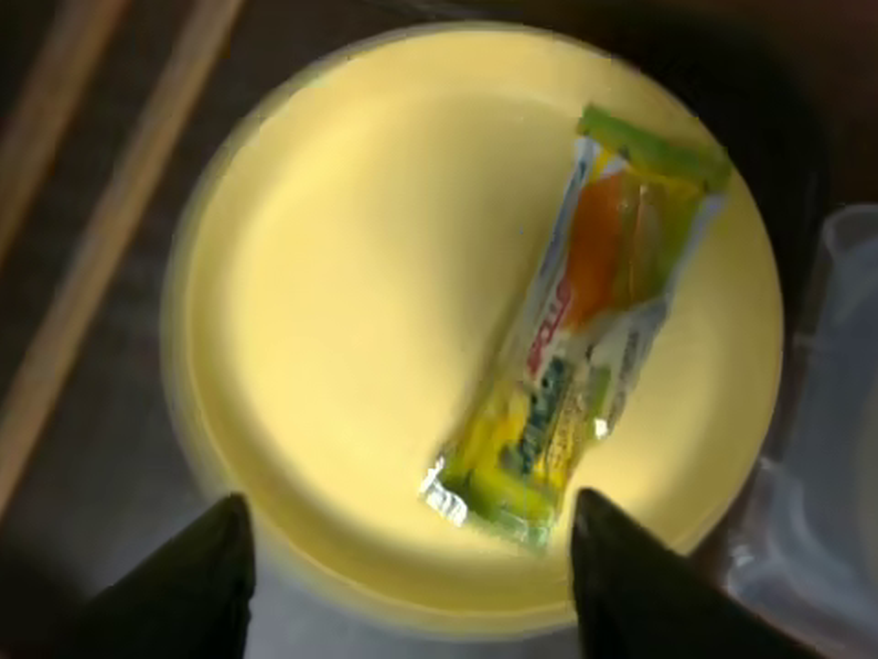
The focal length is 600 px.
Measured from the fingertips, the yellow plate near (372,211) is fourteen centimetres away.
